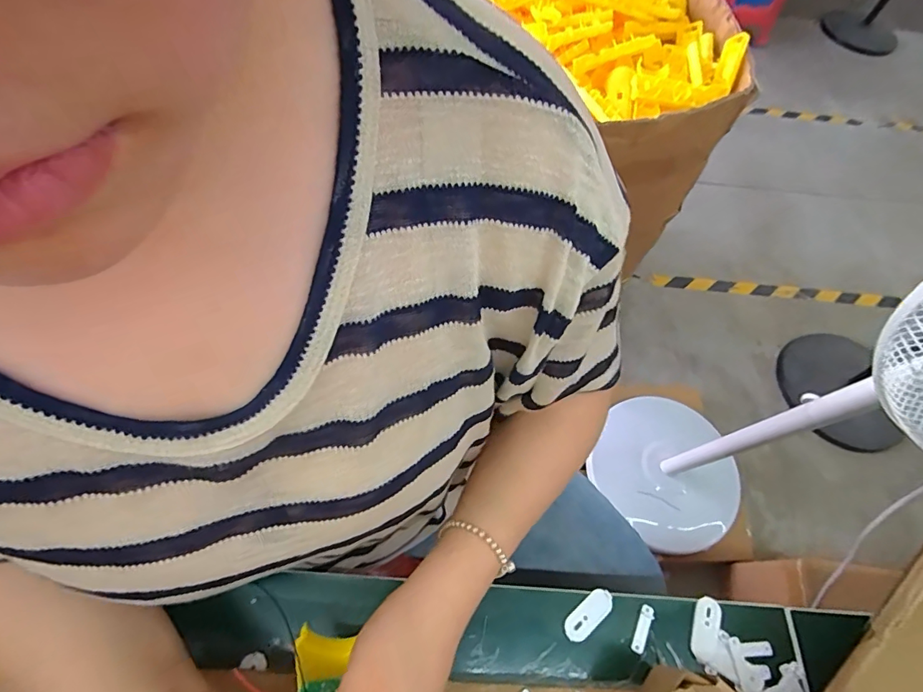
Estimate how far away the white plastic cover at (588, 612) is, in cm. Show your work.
Opposite edges: (610, 593), (566, 637)
Real span ≈ 5.4 cm
Span in the image = √((610 - 566)² + (637 - 593)²) = 62 px
Focal length ≈ 460 px
Depth = focal length · real span / span in the image = 460 · 5.4 / 62 = 40.1 cm
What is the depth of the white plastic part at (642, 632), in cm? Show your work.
Opposite edges: (649, 605), (636, 654)
Real span ≈ 4.3 cm
Span in the image = √((649 - 636)² + (654 - 605)²) = 51 px
Depth = focal length · real span / span in the image = 460 · 4.3 / 51 = 38.8 cm
